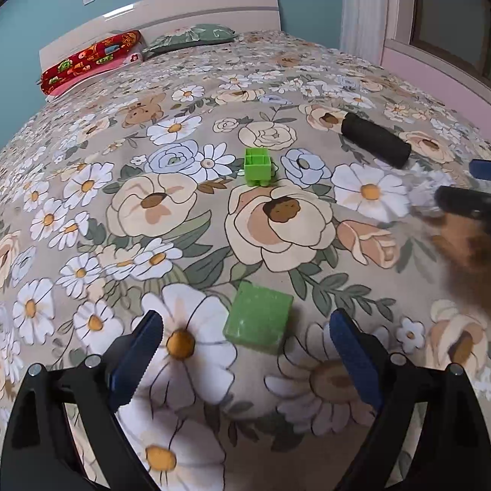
<question>Where in 3D space is the paper ball, relative to the camera? Use the camera axes x right, y down, z forward and give the answer in cm.</question>
<answer>(14.9, -4.9, 14.8)</answer>
<question>In cm, what is the displacement from the camera's optical center to the black foam cylinder? Use the axes x right, y down, z forward.</question>
<answer>(14.0, -12.2, 20.4)</answer>
